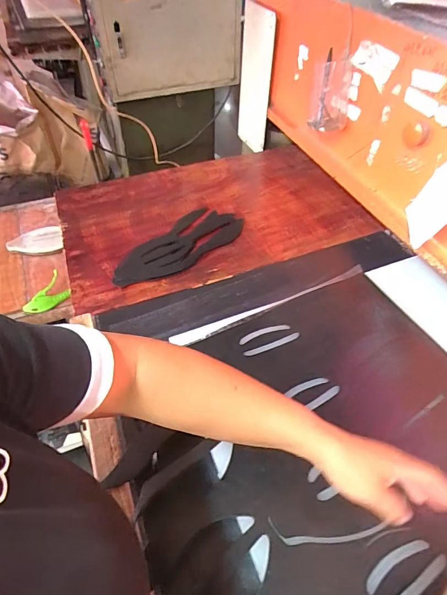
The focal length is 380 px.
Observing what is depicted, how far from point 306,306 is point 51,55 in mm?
2384

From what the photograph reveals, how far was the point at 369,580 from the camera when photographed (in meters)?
0.373

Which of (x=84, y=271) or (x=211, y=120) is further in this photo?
(x=211, y=120)

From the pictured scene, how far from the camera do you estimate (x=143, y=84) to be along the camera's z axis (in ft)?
5.596

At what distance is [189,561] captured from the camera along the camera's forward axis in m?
0.409

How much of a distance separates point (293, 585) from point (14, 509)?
0.303 m

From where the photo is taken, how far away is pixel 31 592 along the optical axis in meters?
0.190

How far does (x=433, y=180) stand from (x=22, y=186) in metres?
2.210

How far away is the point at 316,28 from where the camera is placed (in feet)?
2.608

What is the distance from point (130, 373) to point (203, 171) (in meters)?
0.720

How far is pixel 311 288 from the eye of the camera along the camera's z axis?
63.3 centimetres

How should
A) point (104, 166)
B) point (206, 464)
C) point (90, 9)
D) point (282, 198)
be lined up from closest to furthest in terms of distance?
point (206, 464), point (282, 198), point (90, 9), point (104, 166)

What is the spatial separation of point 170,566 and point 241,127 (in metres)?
1.090

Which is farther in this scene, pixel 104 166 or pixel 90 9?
pixel 104 166

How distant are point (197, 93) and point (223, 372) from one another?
1776 millimetres

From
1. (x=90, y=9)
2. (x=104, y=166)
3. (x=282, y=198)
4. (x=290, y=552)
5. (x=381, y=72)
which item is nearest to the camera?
(x=290, y=552)

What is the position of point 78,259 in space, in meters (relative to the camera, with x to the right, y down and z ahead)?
(-0.283, -0.075, 0.743)

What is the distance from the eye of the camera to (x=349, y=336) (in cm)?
57.5

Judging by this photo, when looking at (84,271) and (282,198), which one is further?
(282,198)

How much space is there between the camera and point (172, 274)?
27.56 inches

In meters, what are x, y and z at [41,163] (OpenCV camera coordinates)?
(-1.104, -0.811, 2.296)

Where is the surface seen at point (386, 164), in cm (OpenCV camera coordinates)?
(28.3, -23.2, 66.1)

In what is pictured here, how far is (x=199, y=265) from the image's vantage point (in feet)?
2.347
